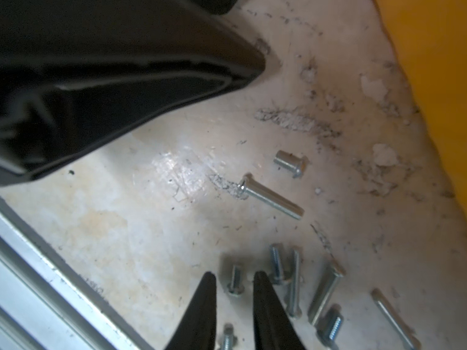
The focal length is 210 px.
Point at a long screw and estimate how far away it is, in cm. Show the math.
Pixel: (294, 312)
Edge pixels: (293, 249), (294, 318)
Apparent size = √((294 − 293)² + (318 − 249)²) = 69 px
Physical size ≈ 3.4 cm
Depth = focal length × physical size ÷ apparent size = 210 × 3.4 ÷ 69 = 10.3 cm
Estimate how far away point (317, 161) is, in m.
0.10
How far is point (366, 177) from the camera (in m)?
0.10
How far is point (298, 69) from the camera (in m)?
0.09
